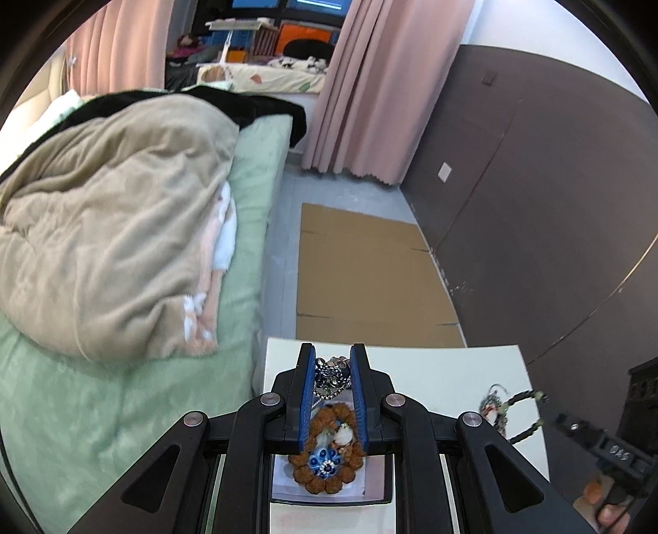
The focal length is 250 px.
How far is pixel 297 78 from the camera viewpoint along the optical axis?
109.3cm

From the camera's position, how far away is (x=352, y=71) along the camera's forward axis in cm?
97.3

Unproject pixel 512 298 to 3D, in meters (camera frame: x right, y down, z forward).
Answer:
(0.643, 0.044, 0.731)

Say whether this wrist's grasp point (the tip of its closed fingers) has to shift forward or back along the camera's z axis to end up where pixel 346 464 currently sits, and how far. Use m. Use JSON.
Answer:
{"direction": "forward", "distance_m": 0.074}

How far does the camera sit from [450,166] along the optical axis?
1.122m

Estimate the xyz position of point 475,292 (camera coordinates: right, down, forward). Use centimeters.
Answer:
(59.8, 2.9, 92.7)

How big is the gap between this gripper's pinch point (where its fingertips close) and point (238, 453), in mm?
81

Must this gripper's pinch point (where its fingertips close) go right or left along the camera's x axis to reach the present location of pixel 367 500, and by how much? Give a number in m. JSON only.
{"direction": "right", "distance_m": 0.035}

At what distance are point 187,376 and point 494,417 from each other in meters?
0.415

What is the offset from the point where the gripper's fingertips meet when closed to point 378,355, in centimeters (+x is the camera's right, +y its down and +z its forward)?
(6.2, 5.5, 18.3)

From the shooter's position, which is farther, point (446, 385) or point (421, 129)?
point (421, 129)

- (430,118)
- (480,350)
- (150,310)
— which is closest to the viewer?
(150,310)

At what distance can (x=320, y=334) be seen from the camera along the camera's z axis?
825 mm

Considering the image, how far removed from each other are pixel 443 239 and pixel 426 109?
0.807 meters

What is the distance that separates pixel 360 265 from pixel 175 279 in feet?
2.882

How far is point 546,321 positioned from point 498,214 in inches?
18.26

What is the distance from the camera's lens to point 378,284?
3.391 feet

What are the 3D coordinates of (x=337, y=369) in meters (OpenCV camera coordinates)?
(0.003, 0.043, 0.127)

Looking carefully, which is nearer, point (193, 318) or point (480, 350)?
point (193, 318)

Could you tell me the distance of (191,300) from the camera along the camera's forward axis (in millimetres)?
256

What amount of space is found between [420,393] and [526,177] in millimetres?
880

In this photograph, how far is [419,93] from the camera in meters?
1.067

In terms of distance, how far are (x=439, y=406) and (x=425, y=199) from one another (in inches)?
52.78

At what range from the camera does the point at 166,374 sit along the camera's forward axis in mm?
227

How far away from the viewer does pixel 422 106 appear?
44.05 inches

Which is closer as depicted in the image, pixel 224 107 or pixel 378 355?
pixel 378 355

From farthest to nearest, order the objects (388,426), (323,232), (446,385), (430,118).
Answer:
(430,118) > (323,232) > (446,385) > (388,426)
